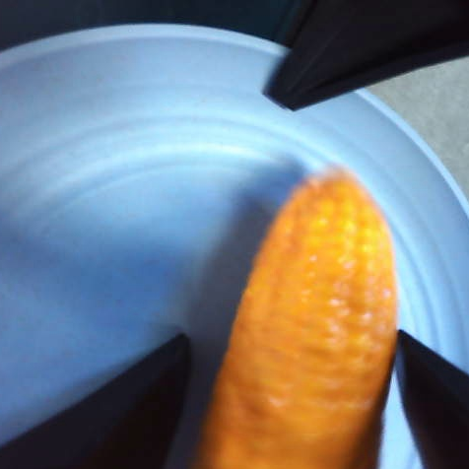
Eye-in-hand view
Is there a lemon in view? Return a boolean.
False
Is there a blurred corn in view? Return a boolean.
True
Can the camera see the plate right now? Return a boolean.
True
